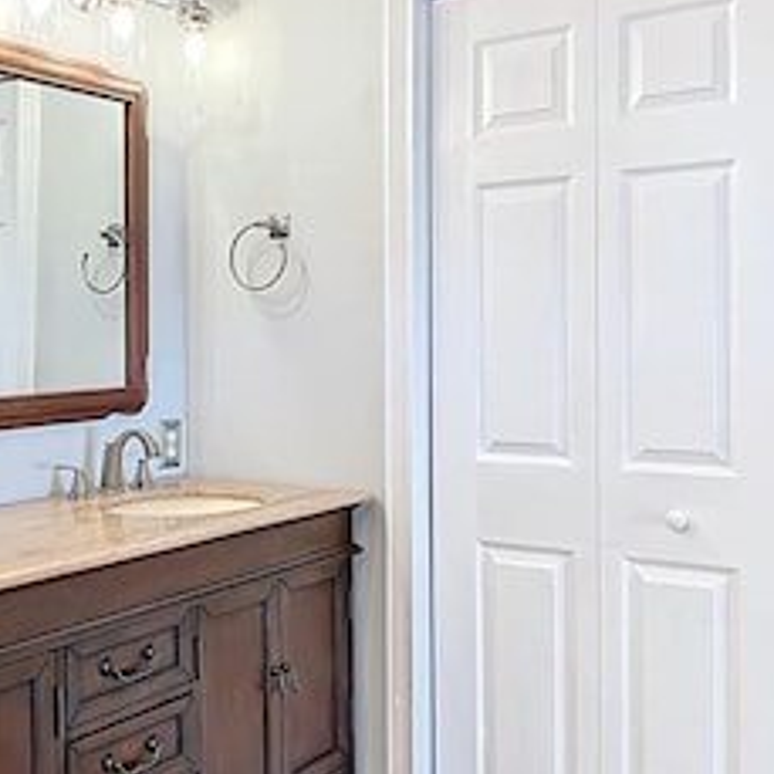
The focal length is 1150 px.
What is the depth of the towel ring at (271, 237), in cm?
285.7
